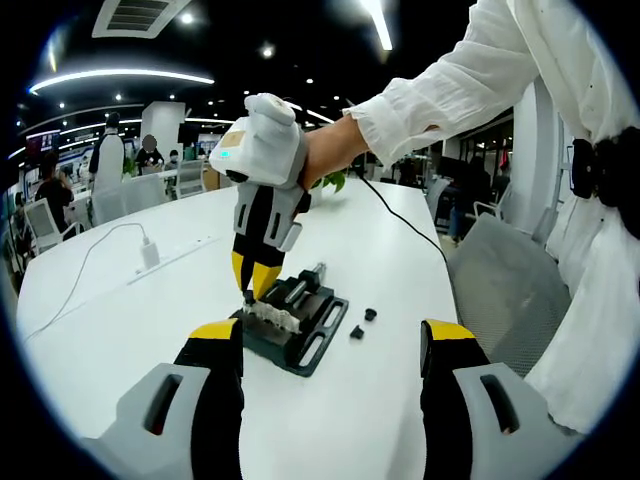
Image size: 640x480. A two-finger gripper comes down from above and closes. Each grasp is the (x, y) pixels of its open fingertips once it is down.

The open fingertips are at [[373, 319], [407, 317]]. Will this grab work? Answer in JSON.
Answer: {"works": false, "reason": "finger_hits_object"}

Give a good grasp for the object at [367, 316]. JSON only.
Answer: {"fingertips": [[350, 319], [388, 313]]}

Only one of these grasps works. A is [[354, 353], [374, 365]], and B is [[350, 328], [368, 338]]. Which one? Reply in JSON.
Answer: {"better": "B", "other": "misses"}

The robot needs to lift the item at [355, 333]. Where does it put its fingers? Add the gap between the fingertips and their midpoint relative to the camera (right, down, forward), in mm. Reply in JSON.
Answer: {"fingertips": [[346, 329], [368, 342]], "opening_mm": 36, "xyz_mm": [40, 137, 260]}

